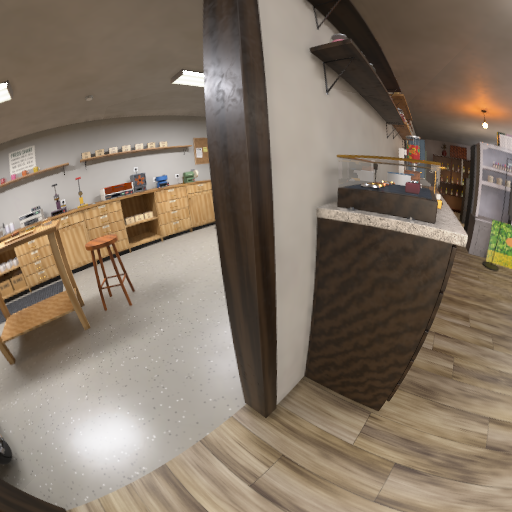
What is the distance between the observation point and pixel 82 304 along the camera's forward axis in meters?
1.738

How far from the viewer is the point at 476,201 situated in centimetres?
212.6

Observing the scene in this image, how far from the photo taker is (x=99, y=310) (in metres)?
1.694

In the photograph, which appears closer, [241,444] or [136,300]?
[241,444]

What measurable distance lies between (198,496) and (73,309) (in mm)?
1615

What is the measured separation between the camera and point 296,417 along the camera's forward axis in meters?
0.837

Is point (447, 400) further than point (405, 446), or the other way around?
point (447, 400)

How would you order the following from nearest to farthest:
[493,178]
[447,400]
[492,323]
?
1. [447,400]
2. [492,323]
3. [493,178]

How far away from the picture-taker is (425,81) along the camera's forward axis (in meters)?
1.580

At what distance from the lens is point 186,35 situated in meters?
1.128

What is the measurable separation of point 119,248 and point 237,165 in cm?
323.6

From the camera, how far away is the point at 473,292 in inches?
56.99

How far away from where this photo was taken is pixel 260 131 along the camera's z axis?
0.446m

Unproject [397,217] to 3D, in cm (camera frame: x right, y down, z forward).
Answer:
(43.1, -11.7, 57.0)

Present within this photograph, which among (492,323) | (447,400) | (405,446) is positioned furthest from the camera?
(492,323)

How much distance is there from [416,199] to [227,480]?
4.005 ft

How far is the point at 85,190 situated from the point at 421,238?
4192mm

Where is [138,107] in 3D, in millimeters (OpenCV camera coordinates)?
(-1914, -2419, 2665)

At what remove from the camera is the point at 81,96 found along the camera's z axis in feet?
5.171

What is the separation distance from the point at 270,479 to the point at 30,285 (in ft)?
11.642

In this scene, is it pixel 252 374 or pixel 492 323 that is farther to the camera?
pixel 492 323

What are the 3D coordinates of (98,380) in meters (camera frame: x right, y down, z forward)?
(-0.991, 0.783, 0.982)

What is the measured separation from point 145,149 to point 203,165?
1448 millimetres
